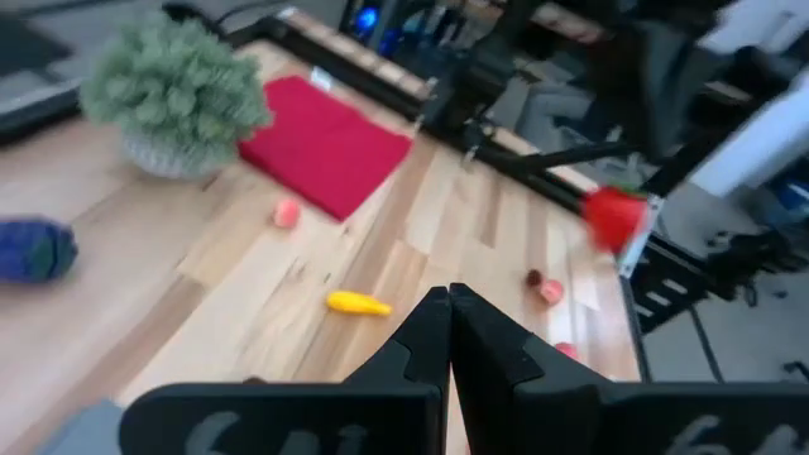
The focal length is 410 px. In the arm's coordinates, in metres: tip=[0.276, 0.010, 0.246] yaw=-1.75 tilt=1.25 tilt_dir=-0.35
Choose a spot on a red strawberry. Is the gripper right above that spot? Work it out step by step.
Red strawberry: pixel (613, 210)
Where the gripper would land: below the picture
Gap right in the picture ≈ 0.132 m
Gap up in the picture ≈ 0.125 m
Picture right, in the arm's axes = (cos(yaw), sin(yaw)) = (cos(-1.75), sin(-1.75)) = (-0.178, -0.984)
Picture up, in the arm's axes = (-sin(yaw), cos(yaw)) = (0.984, -0.178)
Move = gap right * picture right + gap up * picture up = 0.132 * (-0.178, -0.984) + 0.125 * (0.984, -0.178) = (0.100, -0.152) m
Target = tip + move = (0.276, 0.010) + (0.100, -0.152) = (0.376, -0.142) m
Length of the move = sqrt(0.100^2 + (-0.152)^2) = 0.182 m
Lined up (within 0.02 m)? 0.182 >= 0.02, so no
